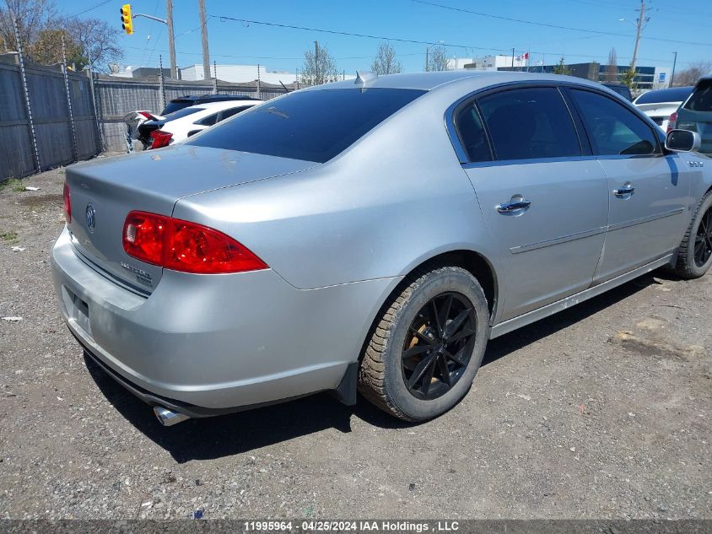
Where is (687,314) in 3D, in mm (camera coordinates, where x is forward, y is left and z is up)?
(4412, -2490, -354)

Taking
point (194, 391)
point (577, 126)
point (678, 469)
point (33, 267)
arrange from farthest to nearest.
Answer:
point (33, 267) → point (577, 126) → point (678, 469) → point (194, 391)

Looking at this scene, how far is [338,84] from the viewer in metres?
3.62

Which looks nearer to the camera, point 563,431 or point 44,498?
point 44,498

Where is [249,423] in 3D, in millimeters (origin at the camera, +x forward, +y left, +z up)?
(2923, 531, -780)

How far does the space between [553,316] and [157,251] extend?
10.3 feet

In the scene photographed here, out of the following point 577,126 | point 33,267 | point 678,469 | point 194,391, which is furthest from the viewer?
point 33,267

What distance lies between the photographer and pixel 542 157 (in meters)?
3.33

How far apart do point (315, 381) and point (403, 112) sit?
52.5 inches

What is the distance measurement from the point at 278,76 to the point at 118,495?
228 feet

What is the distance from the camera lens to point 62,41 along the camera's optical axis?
47.8 ft

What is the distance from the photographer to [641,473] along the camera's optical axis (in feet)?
8.42

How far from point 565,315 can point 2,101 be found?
33.7ft

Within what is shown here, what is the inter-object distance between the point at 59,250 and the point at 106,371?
2.82 feet

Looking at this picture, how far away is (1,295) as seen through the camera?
4584 millimetres

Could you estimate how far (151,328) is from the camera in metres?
2.16

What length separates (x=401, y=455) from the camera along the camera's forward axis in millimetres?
2684

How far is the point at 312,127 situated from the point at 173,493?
182cm

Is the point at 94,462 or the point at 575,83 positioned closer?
the point at 94,462

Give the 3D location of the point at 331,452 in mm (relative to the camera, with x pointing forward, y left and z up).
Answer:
(2701, 110, -853)

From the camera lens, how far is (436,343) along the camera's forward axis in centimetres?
286

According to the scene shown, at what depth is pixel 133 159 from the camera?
2886 millimetres

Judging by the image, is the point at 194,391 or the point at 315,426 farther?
the point at 315,426
